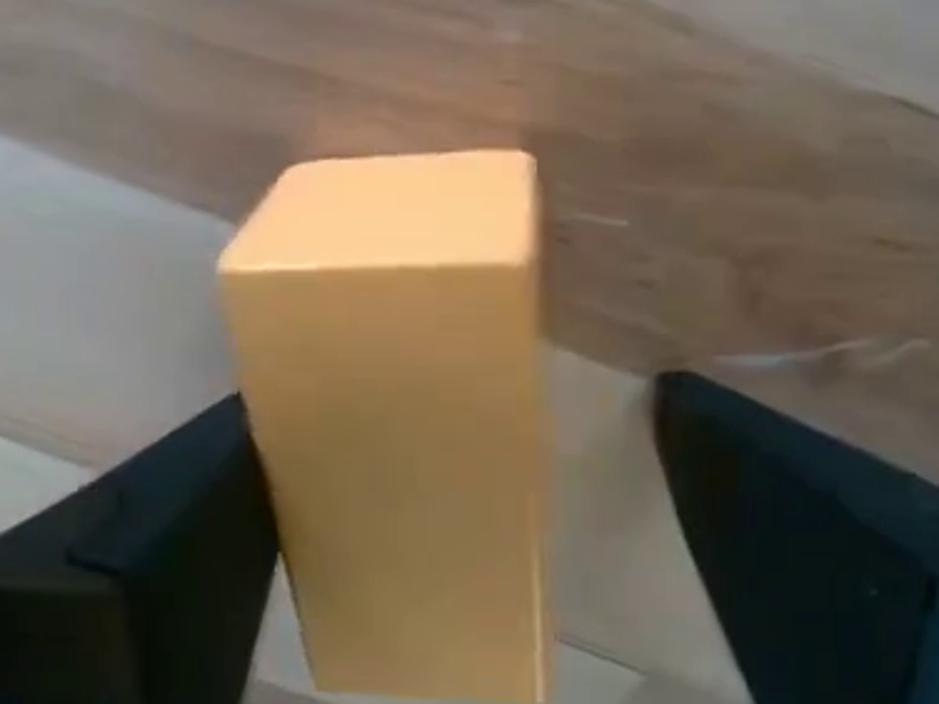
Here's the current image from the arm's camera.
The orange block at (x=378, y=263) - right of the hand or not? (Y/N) N
